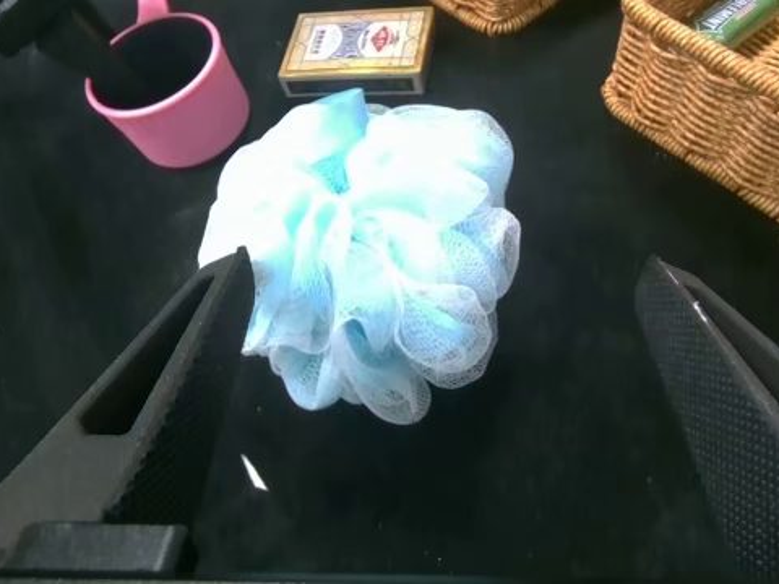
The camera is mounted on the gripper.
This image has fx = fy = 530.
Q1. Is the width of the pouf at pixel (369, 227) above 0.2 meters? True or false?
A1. false

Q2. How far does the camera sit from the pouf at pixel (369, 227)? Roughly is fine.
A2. 7 inches

